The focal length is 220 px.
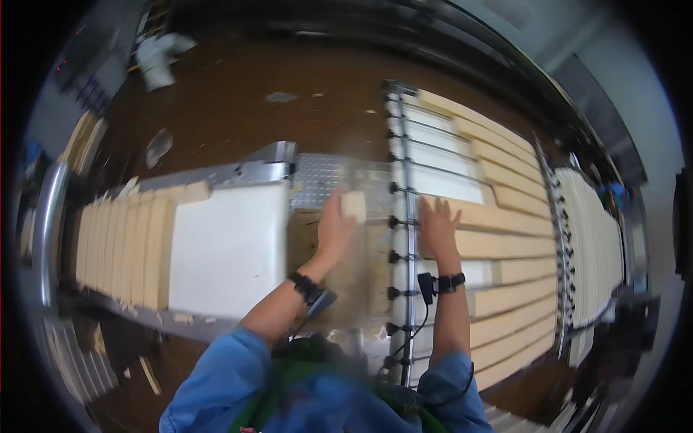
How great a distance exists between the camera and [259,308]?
35.6cm

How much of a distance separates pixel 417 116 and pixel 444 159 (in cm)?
19.3

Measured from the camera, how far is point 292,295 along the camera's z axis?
0.38 m

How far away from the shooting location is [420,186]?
634 millimetres

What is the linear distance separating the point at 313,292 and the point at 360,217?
210mm

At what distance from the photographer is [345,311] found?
3.903ft

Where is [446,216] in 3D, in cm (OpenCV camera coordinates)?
(23.1, -1.9, 52.1)

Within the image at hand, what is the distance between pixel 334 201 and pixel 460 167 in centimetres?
53.2

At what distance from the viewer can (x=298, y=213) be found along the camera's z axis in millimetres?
1201

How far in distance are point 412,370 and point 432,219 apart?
400 millimetres

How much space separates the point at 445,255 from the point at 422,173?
321 millimetres

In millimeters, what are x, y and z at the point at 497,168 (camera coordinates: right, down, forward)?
(590, -227, 757)

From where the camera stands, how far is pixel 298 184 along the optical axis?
1.55 meters

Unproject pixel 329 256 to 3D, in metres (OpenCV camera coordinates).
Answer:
(-0.049, 0.065, 0.436)

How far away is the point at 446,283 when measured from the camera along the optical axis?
1.365 feet

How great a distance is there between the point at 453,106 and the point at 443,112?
0.07 meters

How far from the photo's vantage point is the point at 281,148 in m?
0.66

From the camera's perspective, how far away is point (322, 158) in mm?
1585
